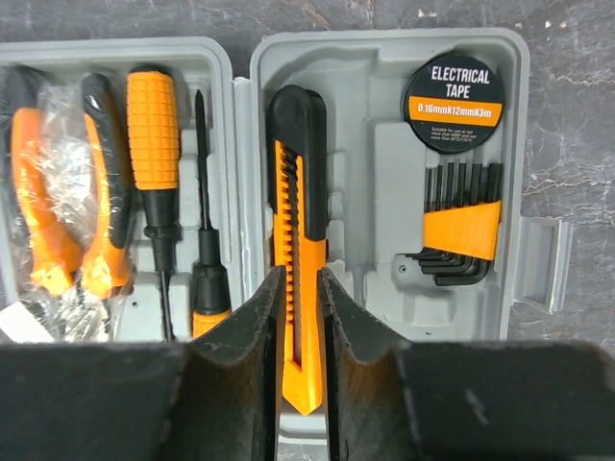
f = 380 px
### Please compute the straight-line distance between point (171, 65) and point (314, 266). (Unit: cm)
about 11.4 cm

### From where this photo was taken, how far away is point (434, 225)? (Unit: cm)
about 18.0 cm

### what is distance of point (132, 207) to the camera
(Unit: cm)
about 18.3 cm

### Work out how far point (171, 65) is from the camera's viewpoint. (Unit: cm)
about 17.2 cm

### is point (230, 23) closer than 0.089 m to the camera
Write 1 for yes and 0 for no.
0

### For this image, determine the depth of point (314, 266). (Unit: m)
about 0.175 m

